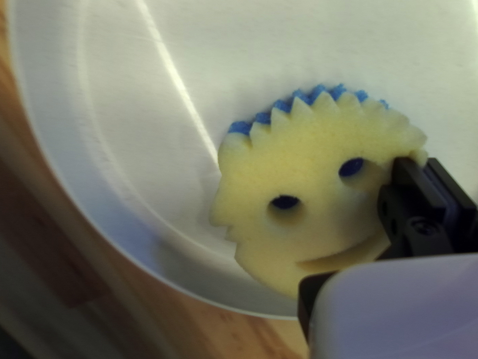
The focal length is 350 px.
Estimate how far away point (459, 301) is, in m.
0.070
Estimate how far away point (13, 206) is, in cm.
20.3
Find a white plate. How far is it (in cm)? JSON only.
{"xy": [143, 71], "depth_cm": 17.0}
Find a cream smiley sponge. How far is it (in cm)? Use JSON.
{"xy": [304, 159], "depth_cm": 15.2}
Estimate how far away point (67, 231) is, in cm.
21.0
